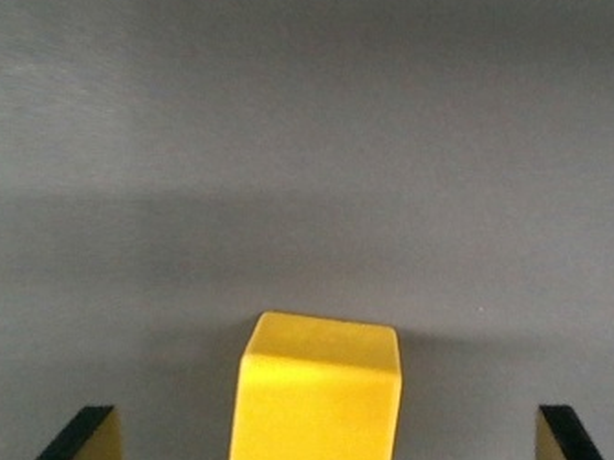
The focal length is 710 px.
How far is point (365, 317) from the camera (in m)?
0.262
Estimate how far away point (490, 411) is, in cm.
26.7
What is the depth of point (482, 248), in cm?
26.1
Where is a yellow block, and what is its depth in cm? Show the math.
Position in the image: (316, 407)
Opposite edges: (235, 407), (395, 428)
Size in pixels = sqrt((395 - 235)^2 + (428 - 407)^2) = 161 px
Physical size: about 4.9 cm
Depth = focal length * physical size / size in pixels = 710 * 4.9 / 161 = 21.6 cm
